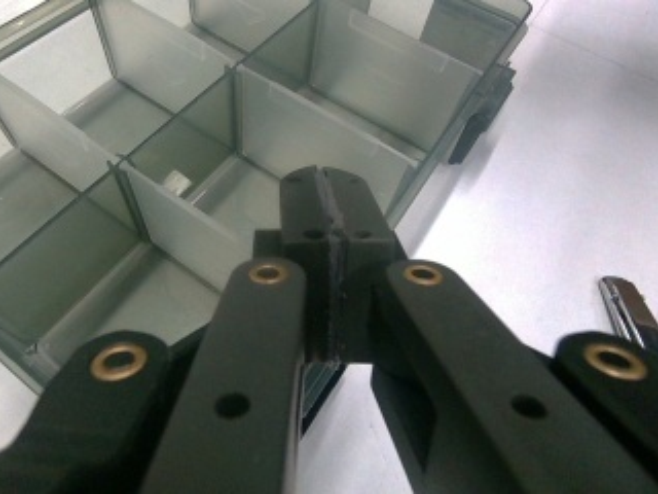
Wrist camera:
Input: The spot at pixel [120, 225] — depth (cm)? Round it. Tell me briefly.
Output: I'd estimate 13 cm.
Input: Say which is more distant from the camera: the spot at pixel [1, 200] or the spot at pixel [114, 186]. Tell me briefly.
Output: The spot at pixel [1, 200] is farther.
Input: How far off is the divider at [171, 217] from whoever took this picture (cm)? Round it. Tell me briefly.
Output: That's 12 cm.
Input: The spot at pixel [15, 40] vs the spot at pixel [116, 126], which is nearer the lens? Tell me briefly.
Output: The spot at pixel [15, 40] is closer.
